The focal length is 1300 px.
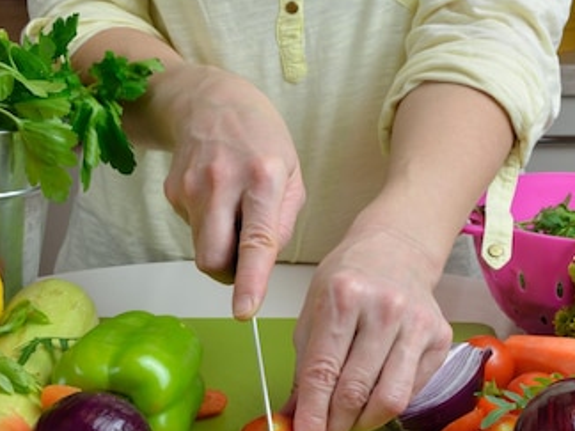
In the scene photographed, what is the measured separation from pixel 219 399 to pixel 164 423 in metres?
0.10

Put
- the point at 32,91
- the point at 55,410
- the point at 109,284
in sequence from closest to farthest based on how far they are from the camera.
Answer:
the point at 55,410 → the point at 32,91 → the point at 109,284

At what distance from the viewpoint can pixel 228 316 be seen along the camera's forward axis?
4.39ft

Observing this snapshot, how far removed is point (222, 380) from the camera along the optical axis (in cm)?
119

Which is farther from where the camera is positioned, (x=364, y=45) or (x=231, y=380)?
(x=364, y=45)

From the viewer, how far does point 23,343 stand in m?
1.09

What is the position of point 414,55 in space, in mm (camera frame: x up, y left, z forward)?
(160, -127, 1307)

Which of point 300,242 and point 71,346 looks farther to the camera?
point 300,242

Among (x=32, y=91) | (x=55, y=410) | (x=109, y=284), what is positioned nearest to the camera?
(x=55, y=410)

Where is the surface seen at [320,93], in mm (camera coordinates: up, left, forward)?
(140, -38, 1495)

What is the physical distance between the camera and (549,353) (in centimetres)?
111

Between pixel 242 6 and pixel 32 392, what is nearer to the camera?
pixel 32 392

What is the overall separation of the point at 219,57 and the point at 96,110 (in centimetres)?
34

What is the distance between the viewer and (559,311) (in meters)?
1.20

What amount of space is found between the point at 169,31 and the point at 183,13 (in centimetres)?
3

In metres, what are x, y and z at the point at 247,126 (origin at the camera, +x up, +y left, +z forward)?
(0.07, 0.03, 1.09)

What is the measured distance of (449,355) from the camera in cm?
109

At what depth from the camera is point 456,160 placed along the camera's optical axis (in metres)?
1.17

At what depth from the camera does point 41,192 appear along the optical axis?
1.21 meters

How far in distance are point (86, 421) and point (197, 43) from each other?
703 millimetres

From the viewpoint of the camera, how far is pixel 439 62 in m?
1.25

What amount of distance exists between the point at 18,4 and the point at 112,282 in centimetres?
150

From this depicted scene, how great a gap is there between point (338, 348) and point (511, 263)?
0.31 meters
